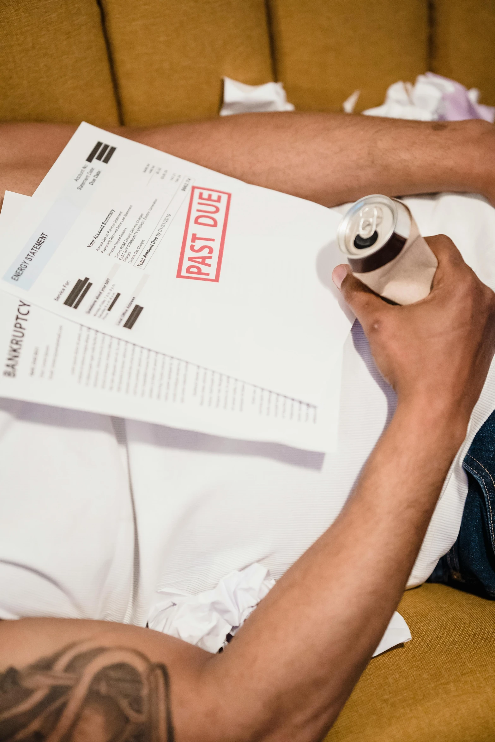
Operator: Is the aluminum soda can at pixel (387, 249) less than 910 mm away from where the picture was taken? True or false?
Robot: True.
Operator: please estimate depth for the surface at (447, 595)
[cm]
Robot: Approximately 72.0 cm.
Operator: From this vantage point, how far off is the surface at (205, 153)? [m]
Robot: Approximately 0.736 m.
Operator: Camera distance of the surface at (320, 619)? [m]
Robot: Approximately 0.557 m.
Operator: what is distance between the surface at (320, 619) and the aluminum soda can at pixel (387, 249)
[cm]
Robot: Approximately 31.9 cm.
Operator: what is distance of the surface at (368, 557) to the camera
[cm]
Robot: Approximately 57.6 cm.
